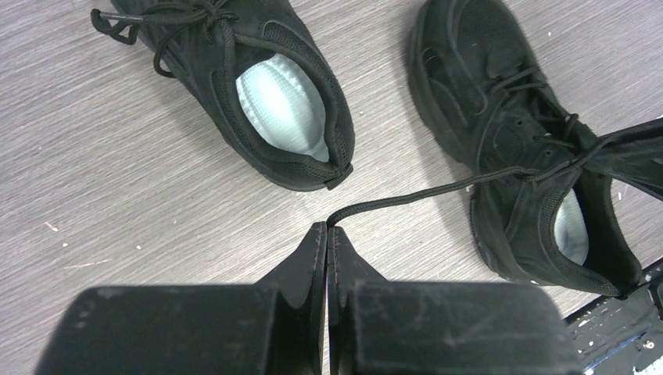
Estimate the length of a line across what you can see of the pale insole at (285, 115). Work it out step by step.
True span ≈ 4.6 cm
Edges: (256, 131), (321, 97)
Span in the image = √((321 - 256)² + (131 - 97)²) = 73 px
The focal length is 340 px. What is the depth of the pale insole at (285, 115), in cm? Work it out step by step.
Distance = focal length × true span / span in the image = 340 × 4.6 / 73 = 21.4 cm
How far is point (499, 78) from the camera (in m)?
0.25
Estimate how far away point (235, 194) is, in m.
0.29
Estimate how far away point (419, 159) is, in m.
0.32
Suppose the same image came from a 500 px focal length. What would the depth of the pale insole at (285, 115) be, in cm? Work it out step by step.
Distance = focal length × true span / span in the image = 500 × 4.6 / 73 = 31.5 cm
